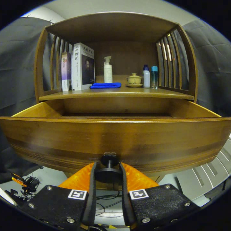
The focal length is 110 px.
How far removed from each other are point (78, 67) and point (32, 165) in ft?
3.833

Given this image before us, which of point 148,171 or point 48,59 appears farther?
point 48,59

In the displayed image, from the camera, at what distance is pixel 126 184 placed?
7.7 cm

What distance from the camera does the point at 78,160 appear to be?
144 millimetres

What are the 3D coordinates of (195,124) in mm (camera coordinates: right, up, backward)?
(127, -15, -128)

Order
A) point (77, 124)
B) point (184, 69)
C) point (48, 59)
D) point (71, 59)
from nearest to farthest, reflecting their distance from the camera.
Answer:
point (77, 124) < point (184, 69) < point (71, 59) < point (48, 59)

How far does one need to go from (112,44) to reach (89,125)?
2.160 feet

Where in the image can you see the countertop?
(172, 93)

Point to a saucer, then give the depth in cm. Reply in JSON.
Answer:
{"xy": [134, 85], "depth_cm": 49.2}

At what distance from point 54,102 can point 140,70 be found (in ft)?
1.704

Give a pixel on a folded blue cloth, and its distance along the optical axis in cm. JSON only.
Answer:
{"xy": [106, 85], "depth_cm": 47.0}

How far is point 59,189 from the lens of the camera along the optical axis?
5.4cm

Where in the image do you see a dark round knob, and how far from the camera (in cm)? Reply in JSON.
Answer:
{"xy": [108, 173], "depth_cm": 10.6}

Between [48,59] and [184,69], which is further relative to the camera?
[48,59]

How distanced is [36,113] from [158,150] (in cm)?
32.7

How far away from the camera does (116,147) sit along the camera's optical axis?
137 mm

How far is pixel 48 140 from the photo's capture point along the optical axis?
0.441 ft

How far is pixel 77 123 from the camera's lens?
0.414 feet

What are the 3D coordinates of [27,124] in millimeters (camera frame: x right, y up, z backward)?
(-145, -15, -128)

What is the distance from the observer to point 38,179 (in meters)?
0.660

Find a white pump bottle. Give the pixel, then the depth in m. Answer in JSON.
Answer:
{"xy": [108, 70], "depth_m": 0.488}

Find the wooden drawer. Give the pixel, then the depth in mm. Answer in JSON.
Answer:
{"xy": [117, 138], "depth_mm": 132}

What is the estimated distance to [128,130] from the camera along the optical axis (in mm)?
130
